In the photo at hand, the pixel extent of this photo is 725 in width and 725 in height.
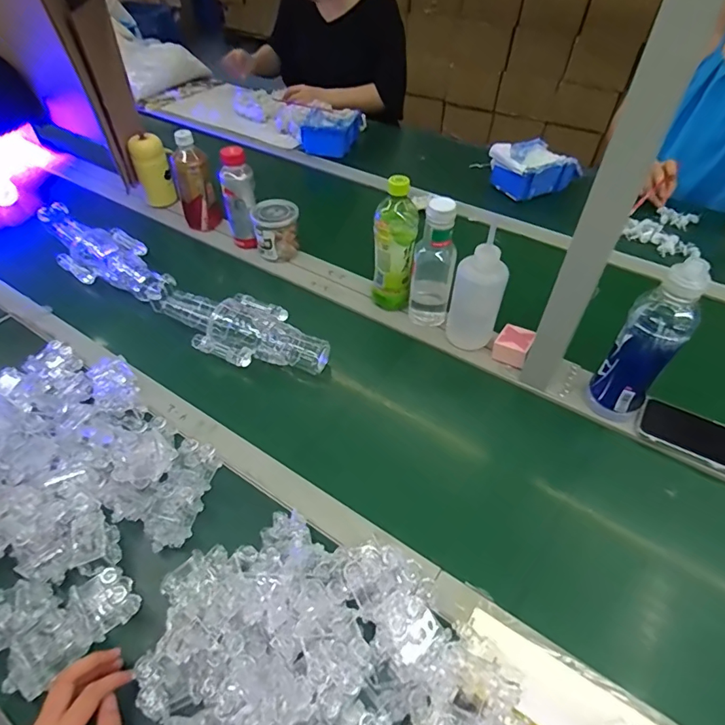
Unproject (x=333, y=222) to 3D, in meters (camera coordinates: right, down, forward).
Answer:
(-0.090, -0.434, 1.455)

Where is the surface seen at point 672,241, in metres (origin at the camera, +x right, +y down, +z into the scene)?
(0.598, -0.233, 0.910)

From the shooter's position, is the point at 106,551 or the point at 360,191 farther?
the point at 360,191

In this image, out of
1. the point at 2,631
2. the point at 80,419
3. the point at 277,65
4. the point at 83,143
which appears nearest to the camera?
the point at 2,631

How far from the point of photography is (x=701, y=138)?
1013 mm

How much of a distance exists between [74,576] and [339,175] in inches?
45.59

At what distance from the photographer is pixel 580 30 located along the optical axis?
7.279 feet

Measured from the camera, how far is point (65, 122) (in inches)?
44.83

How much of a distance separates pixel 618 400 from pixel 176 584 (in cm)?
57.1

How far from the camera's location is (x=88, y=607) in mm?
459

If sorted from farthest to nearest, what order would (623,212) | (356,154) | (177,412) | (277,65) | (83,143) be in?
(277,65)
(356,154)
(83,143)
(177,412)
(623,212)

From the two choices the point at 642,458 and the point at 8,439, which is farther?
the point at 642,458

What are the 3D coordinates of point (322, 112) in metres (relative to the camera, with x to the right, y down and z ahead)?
(-0.103, -0.651, 1.218)

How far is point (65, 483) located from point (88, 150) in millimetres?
990

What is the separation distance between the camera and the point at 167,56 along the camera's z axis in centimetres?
149.4

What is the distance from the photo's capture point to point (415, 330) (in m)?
0.784

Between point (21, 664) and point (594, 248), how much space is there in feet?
2.365

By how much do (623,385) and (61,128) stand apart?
132.8 cm

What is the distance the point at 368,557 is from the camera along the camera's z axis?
46.3 cm

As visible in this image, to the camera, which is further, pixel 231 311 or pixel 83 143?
pixel 83 143

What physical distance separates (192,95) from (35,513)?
4.398 ft

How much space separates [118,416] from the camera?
61.8cm

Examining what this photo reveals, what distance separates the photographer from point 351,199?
1.424 meters
